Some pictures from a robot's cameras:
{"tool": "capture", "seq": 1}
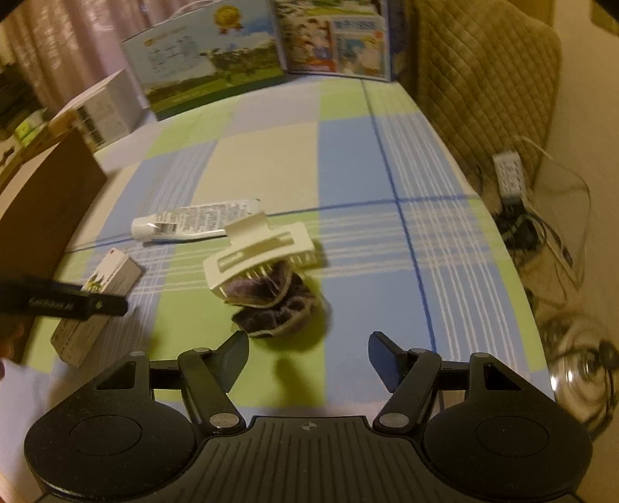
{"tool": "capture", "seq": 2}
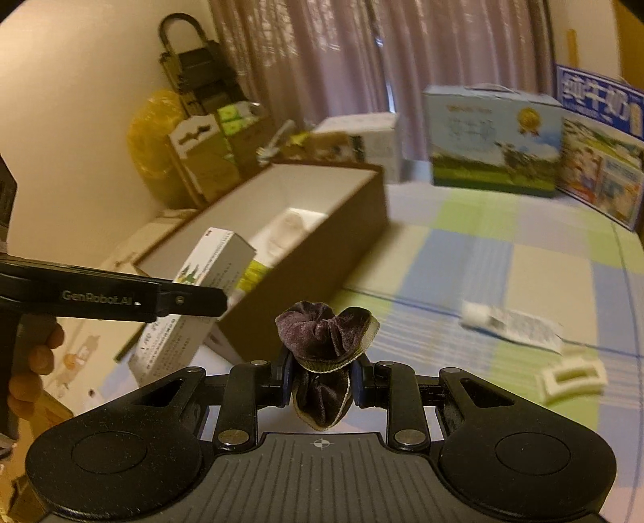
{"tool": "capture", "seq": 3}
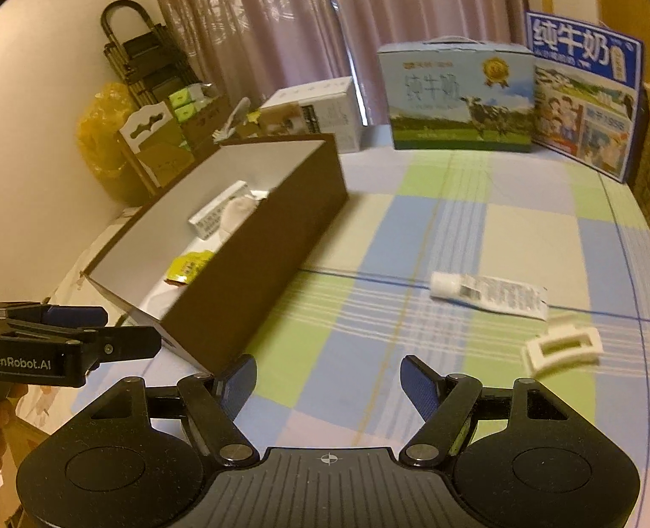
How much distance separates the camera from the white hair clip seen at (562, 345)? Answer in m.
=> 0.223
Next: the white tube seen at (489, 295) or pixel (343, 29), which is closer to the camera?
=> white tube seen at (489, 295)
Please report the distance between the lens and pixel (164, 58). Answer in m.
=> 1.412
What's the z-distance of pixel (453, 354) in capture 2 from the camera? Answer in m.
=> 0.303
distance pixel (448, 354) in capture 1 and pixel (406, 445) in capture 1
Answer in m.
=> 0.144
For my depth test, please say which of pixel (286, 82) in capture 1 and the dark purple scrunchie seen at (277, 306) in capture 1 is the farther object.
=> pixel (286, 82) in capture 1
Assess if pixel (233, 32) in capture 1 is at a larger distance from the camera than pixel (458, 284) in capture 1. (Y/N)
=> Y
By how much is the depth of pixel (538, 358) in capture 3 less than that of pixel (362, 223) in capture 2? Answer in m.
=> 0.195
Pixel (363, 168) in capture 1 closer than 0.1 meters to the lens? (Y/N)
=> N
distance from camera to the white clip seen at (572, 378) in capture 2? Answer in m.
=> 0.213
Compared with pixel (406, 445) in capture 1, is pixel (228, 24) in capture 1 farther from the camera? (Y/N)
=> Y
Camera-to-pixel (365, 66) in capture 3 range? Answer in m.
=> 1.264
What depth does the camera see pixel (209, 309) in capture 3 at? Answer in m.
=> 0.286
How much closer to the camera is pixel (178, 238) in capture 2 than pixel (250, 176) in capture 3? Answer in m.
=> 0.123
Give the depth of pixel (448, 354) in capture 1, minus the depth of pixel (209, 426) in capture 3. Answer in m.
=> 0.107
